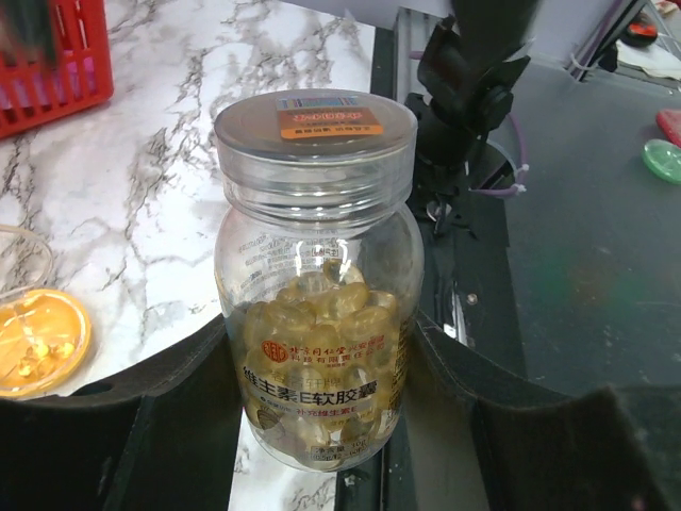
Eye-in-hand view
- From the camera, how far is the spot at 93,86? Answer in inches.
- roughly 15.3 inches
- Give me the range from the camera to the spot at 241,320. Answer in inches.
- roughly 3.7 inches
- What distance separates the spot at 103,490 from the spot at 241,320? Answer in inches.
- roughly 1.6 inches
